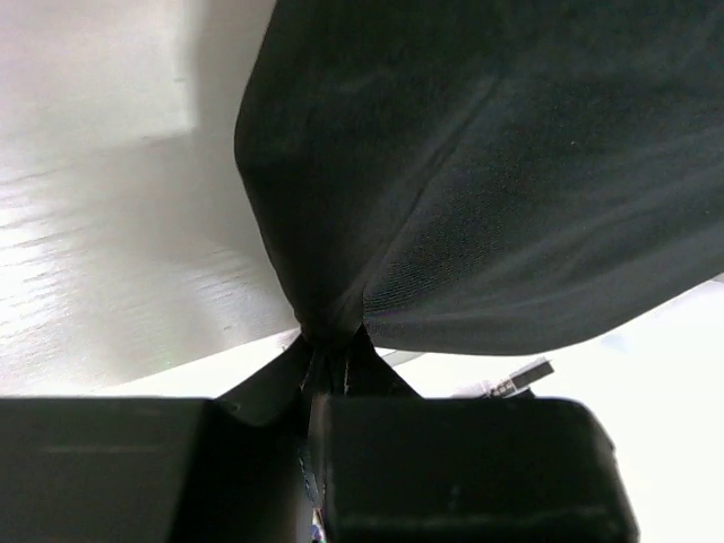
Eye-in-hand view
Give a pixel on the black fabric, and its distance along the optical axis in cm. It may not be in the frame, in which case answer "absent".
column 487, row 170, 10.5 cm
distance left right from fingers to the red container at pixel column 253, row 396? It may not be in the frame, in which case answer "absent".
absent
